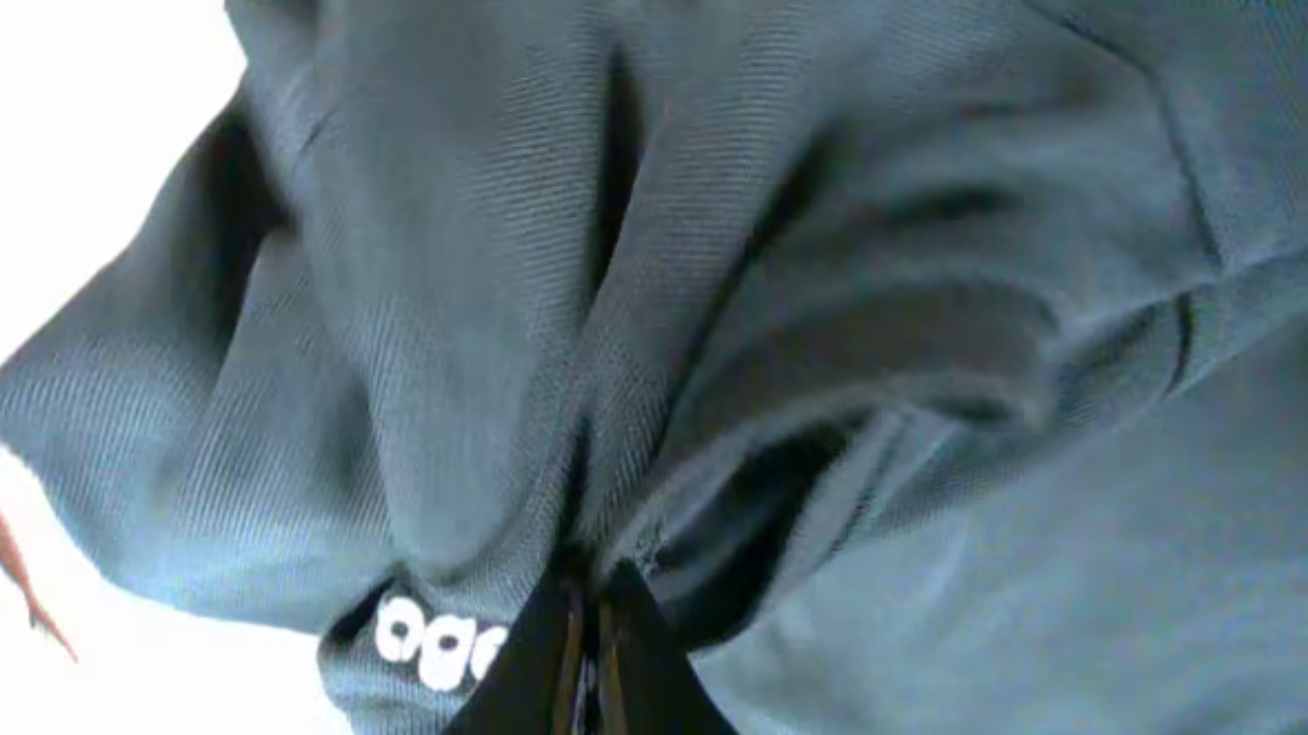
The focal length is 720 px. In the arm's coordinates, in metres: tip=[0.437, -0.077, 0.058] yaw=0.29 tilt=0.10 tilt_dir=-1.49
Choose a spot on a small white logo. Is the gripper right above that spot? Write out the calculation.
Small white logo: pixel (443, 649)
Where the gripper would land: (597, 457)
Gap right in the picture: about -0.028 m
Gap up in the picture: about -0.043 m
Picture right, in the arm's axes = (cos(yaw), sin(yaw)) = (cos(0.29), sin(0.29)) = (0.958, 0.286)
Picture up, in the arm's axes = (-sin(yaw), cos(yaw)) = (-0.286, 0.958)
Move = gap right * picture right + gap up * picture up = -0.028 * (0.958, 0.286) + (-0.043) * (-0.286, 0.958) = (-0.015, -0.049) m
New position = tip + move = (0.437, -0.077) + (-0.015, -0.049) = (0.422, -0.126) m
Distance to move = sqrt((-0.015)^2 + (-0.049)^2) = 0.051 m
Lined up (within 0.02 m)? 0.051 >= 0.02, so no
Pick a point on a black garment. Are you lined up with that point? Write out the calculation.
Black garment: pixel (678, 243)
Where the gripper would land: (597, 457)
Gap right in the picture: about 0.013 m
Gap up in the picture: about 0.030 m
Picture right, in the arm's axes = (cos(yaw), sin(yaw)) = (cos(0.29), sin(0.29)) = (0.958, 0.286)
Picture up, in the arm's axes = (-sin(yaw), cos(yaw)) = (-0.286, 0.958)
Move = gap right * picture right + gap up * picture up = 0.013 * (0.958, 0.286) + 0.030 * (-0.286, 0.958) = (0.004, 0.032) m
New position = tip + move = (0.437, -0.077) + (0.004, 0.032) = (0.441, -0.045) m
Distance to move = sqrt(0.004^2 + 0.032^2) = 0.032 m
Lined up (within 0.02 m)? 0.032 >= 0.02, so no
